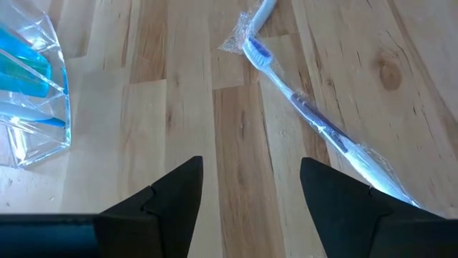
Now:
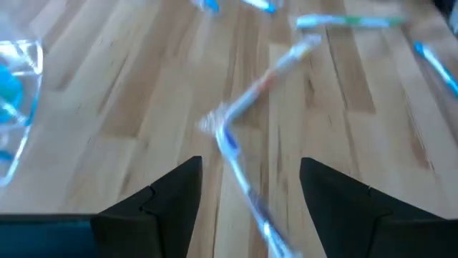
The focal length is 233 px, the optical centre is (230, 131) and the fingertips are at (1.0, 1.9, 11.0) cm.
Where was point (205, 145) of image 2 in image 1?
[234, 65]
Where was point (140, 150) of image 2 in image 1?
[173, 89]
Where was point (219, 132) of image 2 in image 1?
[245, 44]
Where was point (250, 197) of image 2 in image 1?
[295, 101]
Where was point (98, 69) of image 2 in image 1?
[108, 26]
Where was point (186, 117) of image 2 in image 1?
[208, 46]
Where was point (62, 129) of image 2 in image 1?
[95, 89]
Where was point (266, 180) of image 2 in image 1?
[308, 81]
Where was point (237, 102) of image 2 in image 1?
[258, 7]
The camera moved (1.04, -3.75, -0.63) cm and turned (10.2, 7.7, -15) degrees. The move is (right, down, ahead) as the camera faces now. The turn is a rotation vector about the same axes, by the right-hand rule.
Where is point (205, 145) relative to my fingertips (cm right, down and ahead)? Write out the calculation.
Same point in image 1: (234, 65)
Lens distortion: small
Without the rotation = (234, 65) rotated by (-10.2, -7.7, 15) degrees = (214, 107)
Disparity in y = 107 − 145 = -38 px
Pixels from centre = 107 − 131 = -24 px
Depth = (focal length × move down − pixels from centre × move ahead) ÷ disparity = (233 × (-3.75) − (-24) × (-0.63)) ÷ (-38) = (-873.75 − 15.12) ÷ (-38) = -888.87 ÷ (-38) = 23.4 cm
Right of the camera = (x − centre x) × depth ÷ focal length = (205 − 230) × 23.4 ÷ 233 = -2.5 cm
Down from the camera = (y − centre y) × depth ÷ focal length = (145 − 131) × 23.4 ÷ 233 = 1.4 cm
From the fingertips = (right, down, depth) − fingertips = (-2.5, 1.4, 23.4) − (1.0, 1.9, 11.0) = (-3.5, -0.5, 12.4) cm
Is that point where the fingertips would close? no
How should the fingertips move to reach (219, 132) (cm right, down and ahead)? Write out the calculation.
Same point in image 1: (245, 44)
Lens distortion: small
Without the rotation = (245, 44) rotated by (-10.2, -7.7, 15) degrees = (230, 91)
Disparity in y = 91 − 132 = -41 px
Pixels from centre = 91 − 131 = -40 px
Depth = (focal length × move down − pixels from centre × move ahead) ÷ disparity = (233 × (-3.75) − (-40) × (-0.63)) ÷ (-41) = (-873.75 − 25.2) ÷ (-41) = -898.95 ÷ (-41) = 21.9 cm
Right of the camera = (x − centre x) × depth ÷ focal length = (219 − 230) × 21.9 ÷ 233 = -1.0 cm
Down from the camera = (y − centre y) × depth ÷ focal length = (132 − 131) × 21.9 ÷ 233 = 0.1 cm
From the fingertips = (right, down, depth) − fingertips = (-1.0, 0.1, 21.9) − (1.0, 1.9, 11.0) = (-2.0, -1.8, 10.9) cm
Is that point where the fingertips would close? no
